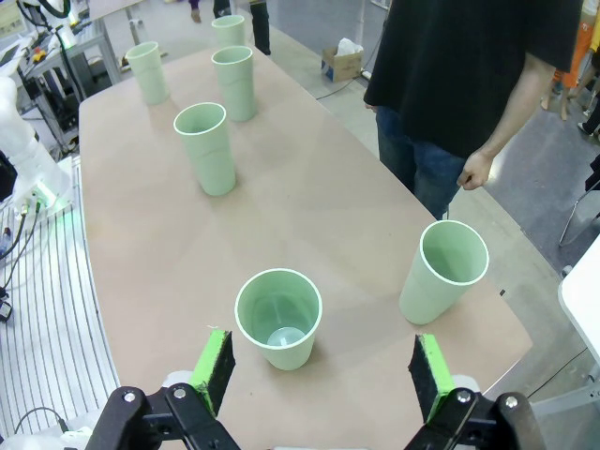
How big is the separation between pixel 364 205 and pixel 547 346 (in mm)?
1417

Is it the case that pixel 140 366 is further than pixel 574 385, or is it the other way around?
pixel 574 385

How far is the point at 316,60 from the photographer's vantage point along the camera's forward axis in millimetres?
2741

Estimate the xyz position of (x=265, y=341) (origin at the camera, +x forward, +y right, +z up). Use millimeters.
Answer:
(456, -49, -148)

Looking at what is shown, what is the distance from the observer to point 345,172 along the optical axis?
2.142 ft

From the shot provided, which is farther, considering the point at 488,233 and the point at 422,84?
the point at 488,233

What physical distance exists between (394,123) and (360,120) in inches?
56.03

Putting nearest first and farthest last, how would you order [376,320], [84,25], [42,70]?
[376,320] → [42,70] → [84,25]

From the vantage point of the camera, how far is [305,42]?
117.81 inches

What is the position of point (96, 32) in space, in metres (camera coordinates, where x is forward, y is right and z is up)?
(1.742, -1.446, 1.447)

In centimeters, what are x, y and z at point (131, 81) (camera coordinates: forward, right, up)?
(91.8, -55.2, 50.9)

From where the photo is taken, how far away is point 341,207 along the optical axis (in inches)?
23.76

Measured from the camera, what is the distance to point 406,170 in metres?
1.02

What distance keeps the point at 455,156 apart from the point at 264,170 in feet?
1.55

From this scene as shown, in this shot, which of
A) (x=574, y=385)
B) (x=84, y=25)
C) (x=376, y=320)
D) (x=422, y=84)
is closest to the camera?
(x=376, y=320)

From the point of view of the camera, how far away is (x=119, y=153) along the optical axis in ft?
2.34

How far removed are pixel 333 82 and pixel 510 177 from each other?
154.5cm

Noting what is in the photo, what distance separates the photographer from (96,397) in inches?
20.91

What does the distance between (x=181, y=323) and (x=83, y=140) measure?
634mm

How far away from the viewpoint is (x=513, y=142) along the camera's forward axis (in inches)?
83.83

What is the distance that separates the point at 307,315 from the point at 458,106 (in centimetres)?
56.5

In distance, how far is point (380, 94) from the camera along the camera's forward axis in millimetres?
805

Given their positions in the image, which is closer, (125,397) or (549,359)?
(125,397)
